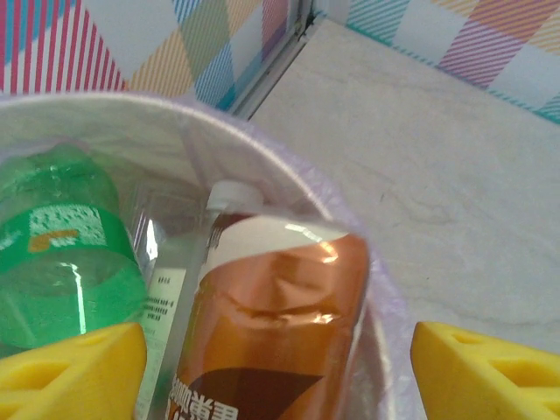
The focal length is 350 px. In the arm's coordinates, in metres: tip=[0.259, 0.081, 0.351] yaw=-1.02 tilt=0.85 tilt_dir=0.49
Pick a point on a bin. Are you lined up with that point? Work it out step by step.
Bin: pixel (293, 171)
Spot straight below the gripper: (257, 351)
Offset right in the picture ≈ 0.010 m
Offset up in the picture ≈ 0.072 m
Picture right, in the arm's axes = (cos(yaw), sin(yaw)) = (cos(-1.02), sin(-1.02)) = (0.523, -0.852)
Picture up, in the arm's axes = (-sin(yaw), cos(yaw)) = (0.852, 0.523)
Move = offset right × picture right + offset up × picture up = 0.010 × (0.523, -0.852) + 0.072 × (0.852, 0.523) = (0.067, 0.029) m
New position = tip + move = (0.259, 0.081) + (0.067, 0.029) = (0.326, 0.110) m
Length of the move = √(0.067² + 0.029²) = 0.073 m
Lined up (within 0.02 m)? 0.073 ≥ 0.02, so no
